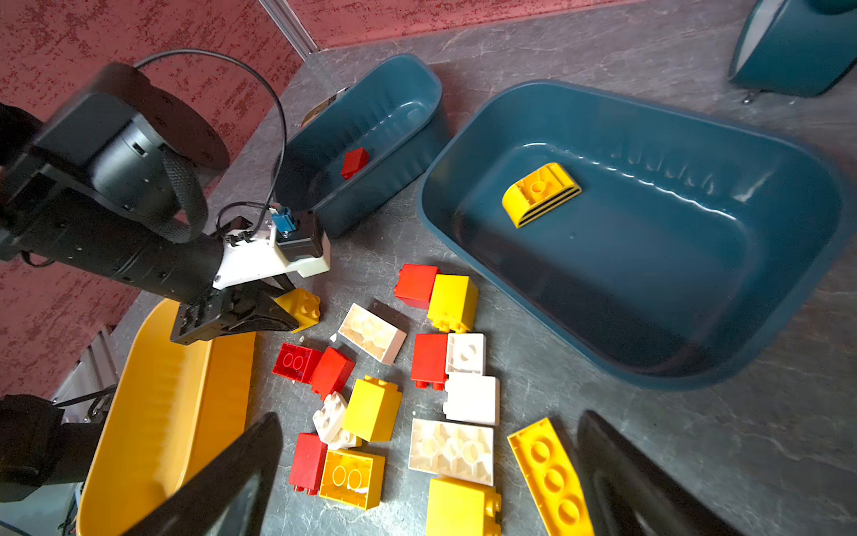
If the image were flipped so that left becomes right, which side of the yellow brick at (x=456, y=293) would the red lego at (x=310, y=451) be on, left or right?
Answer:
right
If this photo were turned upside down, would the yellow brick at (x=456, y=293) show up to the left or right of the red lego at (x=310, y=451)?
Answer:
left
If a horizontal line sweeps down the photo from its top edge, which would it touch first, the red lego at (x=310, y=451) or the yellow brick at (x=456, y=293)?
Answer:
the yellow brick
